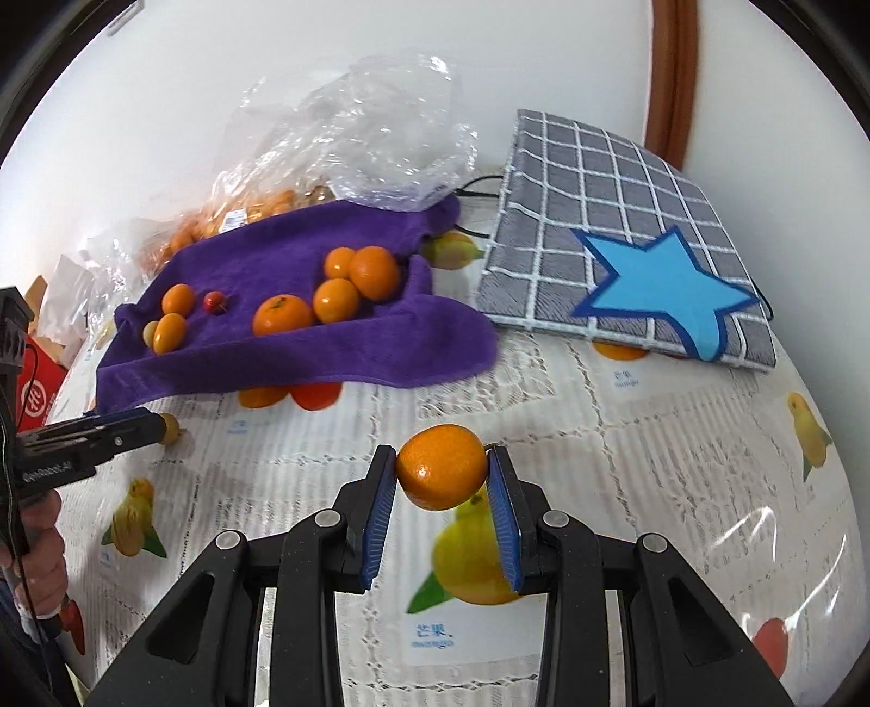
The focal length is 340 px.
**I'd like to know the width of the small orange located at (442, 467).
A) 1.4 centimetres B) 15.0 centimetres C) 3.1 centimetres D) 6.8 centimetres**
C)

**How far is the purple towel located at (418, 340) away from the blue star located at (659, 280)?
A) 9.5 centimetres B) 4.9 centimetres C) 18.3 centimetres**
C)

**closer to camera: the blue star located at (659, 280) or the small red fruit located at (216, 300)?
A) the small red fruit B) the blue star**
B)

